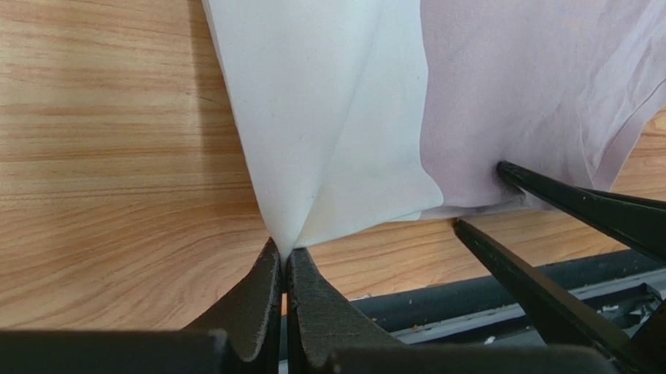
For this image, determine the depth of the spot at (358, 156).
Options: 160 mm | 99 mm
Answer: 160 mm
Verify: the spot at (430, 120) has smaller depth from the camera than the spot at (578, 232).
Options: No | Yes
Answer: Yes
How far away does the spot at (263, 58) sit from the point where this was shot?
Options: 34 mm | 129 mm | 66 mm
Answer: 129 mm
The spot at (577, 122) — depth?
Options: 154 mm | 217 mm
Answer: 217 mm
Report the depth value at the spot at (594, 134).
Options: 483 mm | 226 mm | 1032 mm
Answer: 226 mm
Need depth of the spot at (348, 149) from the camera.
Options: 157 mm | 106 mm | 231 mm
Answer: 157 mm
